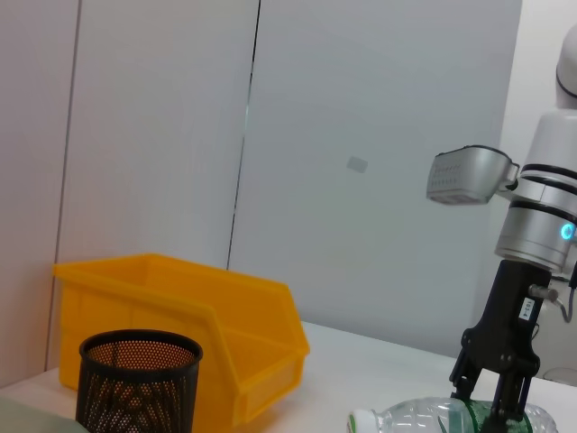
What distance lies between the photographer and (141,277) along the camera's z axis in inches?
24.76

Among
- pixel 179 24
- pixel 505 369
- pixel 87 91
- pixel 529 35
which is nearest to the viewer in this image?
pixel 505 369

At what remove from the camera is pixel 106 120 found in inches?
23.49

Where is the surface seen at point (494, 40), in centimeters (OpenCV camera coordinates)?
(31.2, -26.4, 81.7)

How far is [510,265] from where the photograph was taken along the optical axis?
490 mm

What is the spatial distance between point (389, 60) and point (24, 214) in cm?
58.2

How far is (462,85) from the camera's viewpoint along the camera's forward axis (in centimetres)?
83.1

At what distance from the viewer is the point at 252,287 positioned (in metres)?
0.576

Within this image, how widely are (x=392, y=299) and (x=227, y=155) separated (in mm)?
348

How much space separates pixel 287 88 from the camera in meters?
0.897

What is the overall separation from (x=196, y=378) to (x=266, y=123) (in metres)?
0.594

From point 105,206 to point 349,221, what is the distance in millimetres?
406

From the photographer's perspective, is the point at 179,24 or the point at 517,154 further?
the point at 517,154

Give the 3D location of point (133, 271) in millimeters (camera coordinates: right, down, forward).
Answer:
(-167, 60, 619)

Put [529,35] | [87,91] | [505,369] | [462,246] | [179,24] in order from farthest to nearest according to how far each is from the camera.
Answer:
[529,35]
[462,246]
[179,24]
[87,91]
[505,369]

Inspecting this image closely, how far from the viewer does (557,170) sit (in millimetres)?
481

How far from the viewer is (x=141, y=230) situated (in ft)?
2.252

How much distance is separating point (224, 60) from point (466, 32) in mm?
364

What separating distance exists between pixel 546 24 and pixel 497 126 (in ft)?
5.763

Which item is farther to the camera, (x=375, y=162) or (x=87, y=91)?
(x=375, y=162)

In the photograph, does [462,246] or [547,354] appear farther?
[547,354]

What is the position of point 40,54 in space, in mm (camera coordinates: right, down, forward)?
(-219, -149, 501)

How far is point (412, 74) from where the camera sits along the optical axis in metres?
0.847
